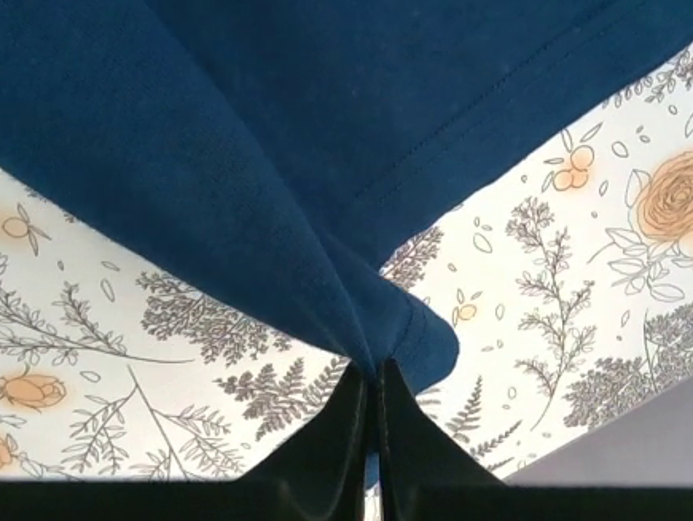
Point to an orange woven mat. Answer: No orange woven mat visible
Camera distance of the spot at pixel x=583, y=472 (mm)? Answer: 337 mm
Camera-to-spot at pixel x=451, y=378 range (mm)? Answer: 265 mm
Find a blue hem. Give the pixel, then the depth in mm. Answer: x=346, y=137, 190 mm
